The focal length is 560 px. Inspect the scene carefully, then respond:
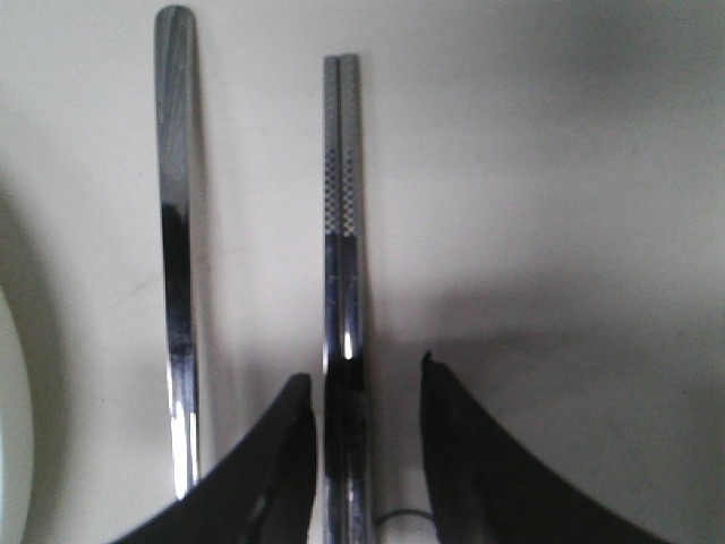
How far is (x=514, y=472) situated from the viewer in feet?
0.247

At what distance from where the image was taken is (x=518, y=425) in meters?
0.124

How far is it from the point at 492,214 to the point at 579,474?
6.0 centimetres

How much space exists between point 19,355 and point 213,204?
0.061 metres

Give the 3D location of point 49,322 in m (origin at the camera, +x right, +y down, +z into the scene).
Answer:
(-0.079, 0.016, 0.143)

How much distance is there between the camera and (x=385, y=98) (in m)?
0.127

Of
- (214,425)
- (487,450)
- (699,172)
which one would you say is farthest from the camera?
(214,425)

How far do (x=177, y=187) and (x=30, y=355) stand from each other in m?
0.059

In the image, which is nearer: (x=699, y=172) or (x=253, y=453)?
(x=253, y=453)

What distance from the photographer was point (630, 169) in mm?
119

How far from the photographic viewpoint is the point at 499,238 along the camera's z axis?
0.407 ft

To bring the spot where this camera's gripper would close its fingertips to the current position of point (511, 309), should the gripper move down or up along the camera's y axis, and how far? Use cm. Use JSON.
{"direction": "up", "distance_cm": 2.1}

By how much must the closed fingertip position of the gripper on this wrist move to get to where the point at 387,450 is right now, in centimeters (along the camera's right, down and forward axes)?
(0.4, 1.2, 1.3)

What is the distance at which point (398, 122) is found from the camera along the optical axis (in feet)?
0.417

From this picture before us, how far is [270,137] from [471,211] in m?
0.050

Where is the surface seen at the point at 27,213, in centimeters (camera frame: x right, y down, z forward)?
(-8.4, -1.2, 14.3)

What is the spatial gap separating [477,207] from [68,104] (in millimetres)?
104

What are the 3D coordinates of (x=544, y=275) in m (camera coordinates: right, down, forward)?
(0.041, 0.004, 0.123)

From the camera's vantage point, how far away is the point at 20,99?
5.62 inches

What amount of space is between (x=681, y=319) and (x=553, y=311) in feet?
0.084

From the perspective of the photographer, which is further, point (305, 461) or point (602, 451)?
point (602, 451)

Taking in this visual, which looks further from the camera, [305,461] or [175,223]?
[175,223]

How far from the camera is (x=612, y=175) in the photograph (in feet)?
0.392

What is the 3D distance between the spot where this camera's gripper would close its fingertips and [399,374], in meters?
0.015

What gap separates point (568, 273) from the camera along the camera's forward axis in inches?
4.79

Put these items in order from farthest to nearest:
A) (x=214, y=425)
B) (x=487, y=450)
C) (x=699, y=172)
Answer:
1. (x=214, y=425)
2. (x=699, y=172)
3. (x=487, y=450)

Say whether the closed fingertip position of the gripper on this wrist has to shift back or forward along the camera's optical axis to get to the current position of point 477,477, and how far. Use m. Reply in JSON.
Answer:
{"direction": "back", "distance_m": 0.042}
